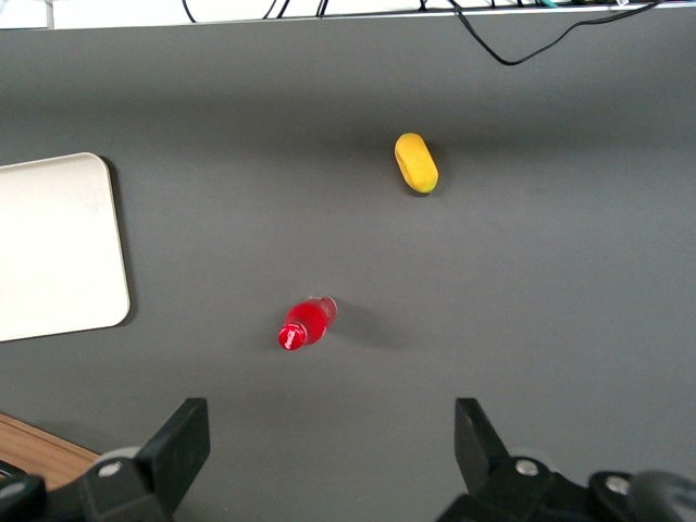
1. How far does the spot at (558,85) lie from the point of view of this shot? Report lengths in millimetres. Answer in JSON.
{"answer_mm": 604}
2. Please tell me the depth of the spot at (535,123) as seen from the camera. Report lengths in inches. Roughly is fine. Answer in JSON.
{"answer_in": 24}
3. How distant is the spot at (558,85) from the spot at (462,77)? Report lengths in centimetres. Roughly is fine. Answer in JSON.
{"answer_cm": 13}
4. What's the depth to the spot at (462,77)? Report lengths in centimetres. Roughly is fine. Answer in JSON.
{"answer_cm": 61}
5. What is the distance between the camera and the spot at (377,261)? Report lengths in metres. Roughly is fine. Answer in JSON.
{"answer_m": 0.63}
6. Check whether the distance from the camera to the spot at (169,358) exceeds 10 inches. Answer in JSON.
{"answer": true}
